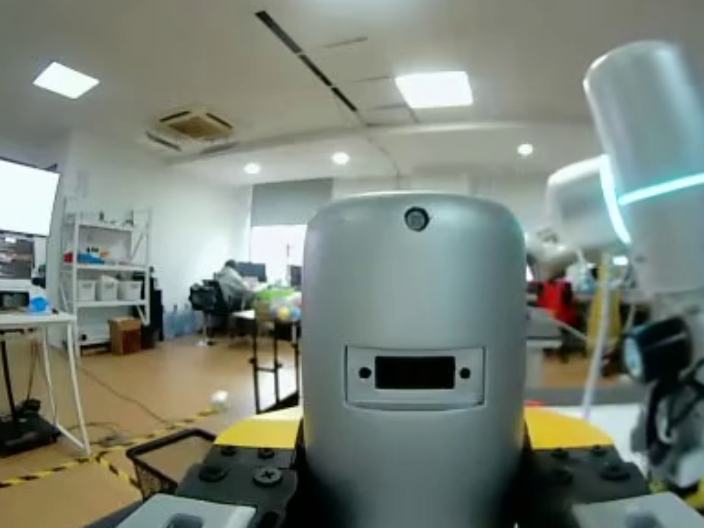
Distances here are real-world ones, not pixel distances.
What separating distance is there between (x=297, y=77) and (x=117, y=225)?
9.606 ft

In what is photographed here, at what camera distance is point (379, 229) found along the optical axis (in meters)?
0.075

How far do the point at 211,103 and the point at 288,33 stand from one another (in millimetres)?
1423

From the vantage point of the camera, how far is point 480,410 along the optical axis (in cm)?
7.1

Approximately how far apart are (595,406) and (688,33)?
9.059 ft

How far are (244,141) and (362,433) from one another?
194.75 inches

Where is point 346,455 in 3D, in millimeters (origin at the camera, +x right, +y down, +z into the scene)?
(-2, 40, 75)

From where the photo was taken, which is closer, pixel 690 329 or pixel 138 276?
pixel 690 329

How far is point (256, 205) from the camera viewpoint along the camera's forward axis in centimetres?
594.6

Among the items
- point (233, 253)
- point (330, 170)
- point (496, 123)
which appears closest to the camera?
point (496, 123)

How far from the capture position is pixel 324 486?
7.8 cm

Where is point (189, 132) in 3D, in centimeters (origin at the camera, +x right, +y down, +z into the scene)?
(-198.3, -150.4, 413.5)

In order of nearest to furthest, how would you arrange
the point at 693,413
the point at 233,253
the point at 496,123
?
1. the point at 693,413
2. the point at 496,123
3. the point at 233,253

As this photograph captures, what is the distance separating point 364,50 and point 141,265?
3717 mm

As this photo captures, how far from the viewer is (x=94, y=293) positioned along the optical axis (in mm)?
3744

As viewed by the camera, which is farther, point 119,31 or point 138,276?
point 138,276

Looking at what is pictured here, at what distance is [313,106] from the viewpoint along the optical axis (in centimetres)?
360.4

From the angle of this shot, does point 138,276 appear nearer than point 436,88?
No

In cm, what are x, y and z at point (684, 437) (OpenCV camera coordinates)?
(22.8, 13.2, 17.9)

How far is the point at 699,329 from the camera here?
0.606 ft

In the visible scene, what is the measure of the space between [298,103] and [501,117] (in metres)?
2.055

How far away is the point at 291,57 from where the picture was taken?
2.667 m

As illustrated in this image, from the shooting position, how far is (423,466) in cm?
7.0
